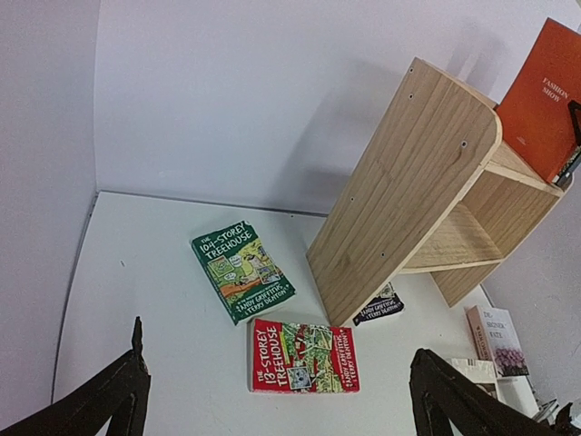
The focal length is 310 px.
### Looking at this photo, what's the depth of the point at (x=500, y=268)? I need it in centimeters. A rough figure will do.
82 cm

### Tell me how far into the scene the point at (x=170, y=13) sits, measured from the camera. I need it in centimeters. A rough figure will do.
43 cm

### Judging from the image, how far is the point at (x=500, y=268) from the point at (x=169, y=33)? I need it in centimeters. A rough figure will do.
110 cm

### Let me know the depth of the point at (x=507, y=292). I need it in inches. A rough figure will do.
31 in

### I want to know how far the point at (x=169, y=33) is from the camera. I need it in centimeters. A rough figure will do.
46 cm

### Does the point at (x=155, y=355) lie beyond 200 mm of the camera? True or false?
true

